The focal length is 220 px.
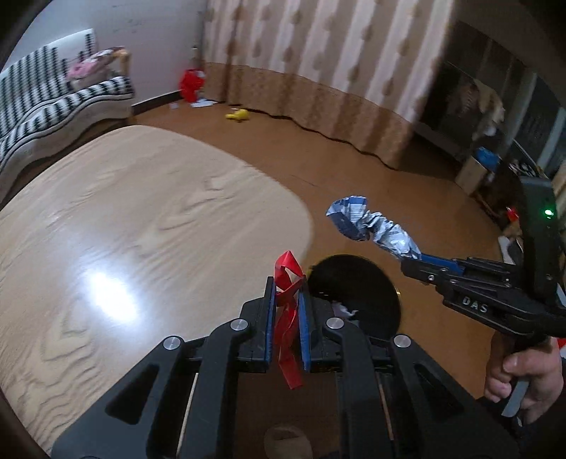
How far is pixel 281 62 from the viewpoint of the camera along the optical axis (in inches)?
53.61

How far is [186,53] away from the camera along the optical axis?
1466 mm

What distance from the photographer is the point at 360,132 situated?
1487 millimetres

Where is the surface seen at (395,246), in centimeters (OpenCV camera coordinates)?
(10.9, 1.8, 19.5)

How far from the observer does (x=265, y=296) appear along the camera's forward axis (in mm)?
97

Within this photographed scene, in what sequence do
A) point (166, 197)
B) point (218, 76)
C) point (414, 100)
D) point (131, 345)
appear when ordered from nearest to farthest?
point (131, 345)
point (166, 197)
point (414, 100)
point (218, 76)

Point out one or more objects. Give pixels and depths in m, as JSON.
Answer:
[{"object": "bin", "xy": [357, 293], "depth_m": 0.556}, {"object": "tabletop", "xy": [141, 219], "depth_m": 0.212}, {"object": "red strip", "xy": [288, 311], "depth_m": 0.114}]

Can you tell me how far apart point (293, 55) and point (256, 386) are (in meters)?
1.952

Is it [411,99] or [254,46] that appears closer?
[411,99]

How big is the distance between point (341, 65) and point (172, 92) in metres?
1.600

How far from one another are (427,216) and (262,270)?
1369mm

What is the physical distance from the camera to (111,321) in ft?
0.432

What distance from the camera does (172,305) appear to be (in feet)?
0.528

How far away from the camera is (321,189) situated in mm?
1107

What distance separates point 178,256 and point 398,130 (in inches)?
64.51

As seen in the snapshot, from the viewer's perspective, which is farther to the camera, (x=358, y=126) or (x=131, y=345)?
(x=358, y=126)

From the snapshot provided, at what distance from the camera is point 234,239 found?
0.222m

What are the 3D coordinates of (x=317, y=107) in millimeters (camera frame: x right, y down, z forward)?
(255, -950, 1504)
